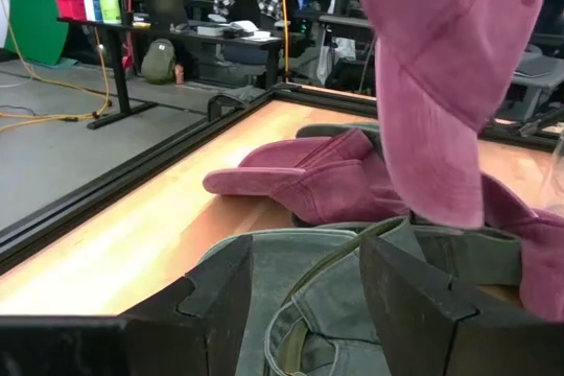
With respect to the gripper tips, the lateral displacement of the hat at pixel (450, 45) is 8 centimetres to the right.
To bring the jaws onto the hat at pixel (450, 45) vertically in the wrist view, the gripper should travel 7 centimetres up.
The hat at pixel (450, 45) lies ahead of the gripper tips, along the gripper axis, by 10 centimetres.
